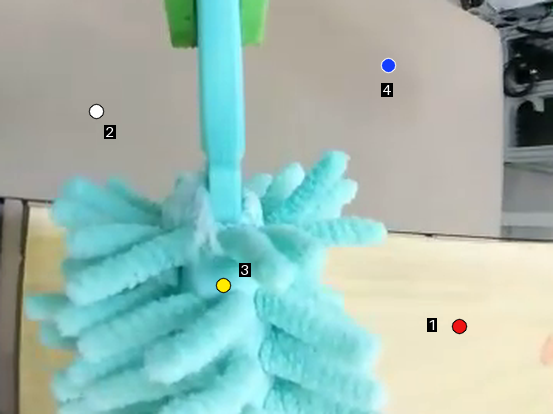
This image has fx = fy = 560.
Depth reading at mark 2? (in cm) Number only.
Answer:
52
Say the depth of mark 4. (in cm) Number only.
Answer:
79
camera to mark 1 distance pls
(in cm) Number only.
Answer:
33
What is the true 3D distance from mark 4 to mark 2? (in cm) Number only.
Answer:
45
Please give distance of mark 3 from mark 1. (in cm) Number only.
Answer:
25
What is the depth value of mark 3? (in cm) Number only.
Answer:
13
